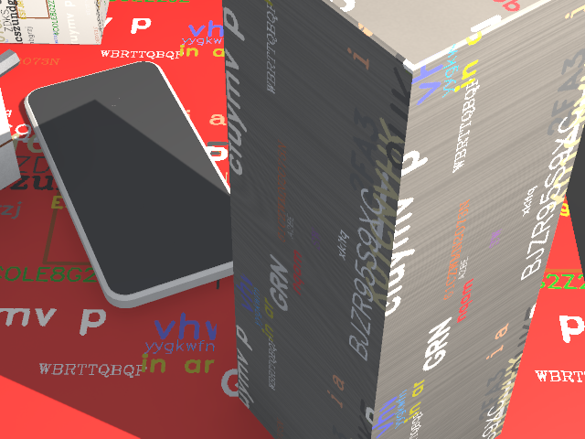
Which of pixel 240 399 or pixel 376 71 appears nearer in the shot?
pixel 376 71

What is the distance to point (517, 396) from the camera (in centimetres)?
45.0

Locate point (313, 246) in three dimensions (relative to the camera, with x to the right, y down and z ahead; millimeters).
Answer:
(6, 8, 330)

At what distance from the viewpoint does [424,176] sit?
0.920 ft

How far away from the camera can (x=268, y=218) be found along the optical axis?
347mm

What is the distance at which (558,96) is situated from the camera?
29.9 cm

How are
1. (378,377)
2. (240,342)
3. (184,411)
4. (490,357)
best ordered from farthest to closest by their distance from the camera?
(184,411), (240,342), (490,357), (378,377)

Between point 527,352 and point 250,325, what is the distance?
0.425 ft

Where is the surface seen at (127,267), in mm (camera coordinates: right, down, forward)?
(-70, 20, 482)

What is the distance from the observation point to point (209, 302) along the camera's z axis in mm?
480

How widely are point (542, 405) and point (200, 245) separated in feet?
0.518

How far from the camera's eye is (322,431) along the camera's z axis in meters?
0.390

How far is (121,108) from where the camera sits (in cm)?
55.1

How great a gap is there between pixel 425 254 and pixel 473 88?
2.17 inches

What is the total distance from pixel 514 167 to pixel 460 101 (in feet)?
0.150

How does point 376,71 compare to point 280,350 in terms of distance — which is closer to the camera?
point 376,71

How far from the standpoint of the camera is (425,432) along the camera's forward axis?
386mm

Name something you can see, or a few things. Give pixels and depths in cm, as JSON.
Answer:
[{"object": "phone", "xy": [135, 182], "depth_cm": 51.7}]
